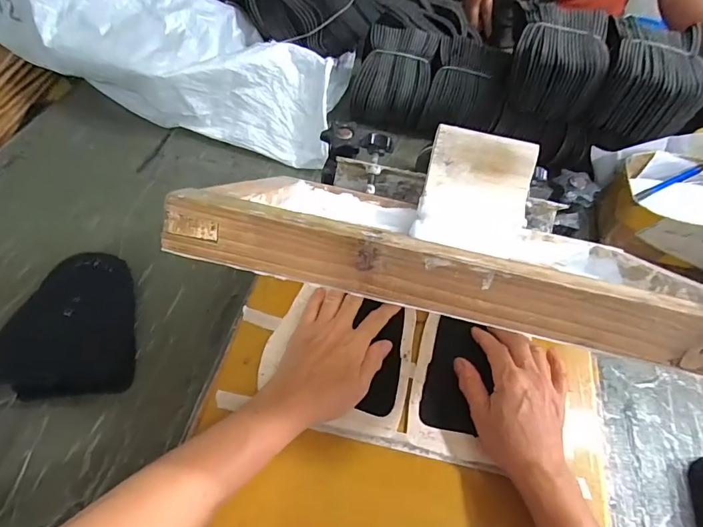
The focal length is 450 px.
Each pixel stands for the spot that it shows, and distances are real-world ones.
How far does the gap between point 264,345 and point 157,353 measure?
127 mm

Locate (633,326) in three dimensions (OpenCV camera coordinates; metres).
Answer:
(0.135, 0.030, 0.215)

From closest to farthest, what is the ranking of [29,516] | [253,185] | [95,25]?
[253,185]
[29,516]
[95,25]

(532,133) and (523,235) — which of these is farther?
(532,133)

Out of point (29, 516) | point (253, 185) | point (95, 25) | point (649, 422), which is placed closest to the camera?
point (253, 185)

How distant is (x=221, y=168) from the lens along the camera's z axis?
2.140ft

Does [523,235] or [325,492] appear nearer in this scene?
[325,492]

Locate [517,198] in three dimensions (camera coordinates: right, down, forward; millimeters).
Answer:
(161, -63, 435)

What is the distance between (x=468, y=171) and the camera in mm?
432

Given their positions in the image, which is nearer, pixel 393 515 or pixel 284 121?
pixel 393 515

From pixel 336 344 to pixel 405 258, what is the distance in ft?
0.67

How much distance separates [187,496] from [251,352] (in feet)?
0.50

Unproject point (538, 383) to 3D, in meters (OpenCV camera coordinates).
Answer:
(0.158, 0.102, 0.380)

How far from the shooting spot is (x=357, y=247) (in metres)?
0.23

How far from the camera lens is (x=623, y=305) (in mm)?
214

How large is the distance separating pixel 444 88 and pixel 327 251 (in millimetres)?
544

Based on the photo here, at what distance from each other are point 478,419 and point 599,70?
18.12 inches

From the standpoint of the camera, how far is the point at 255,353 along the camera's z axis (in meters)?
0.43

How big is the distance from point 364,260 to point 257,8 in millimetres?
621

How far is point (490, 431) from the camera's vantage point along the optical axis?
0.38 metres

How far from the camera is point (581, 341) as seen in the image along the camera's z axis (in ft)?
0.73

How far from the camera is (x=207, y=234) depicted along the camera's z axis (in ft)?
0.77

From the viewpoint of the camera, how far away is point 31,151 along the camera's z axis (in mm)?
621
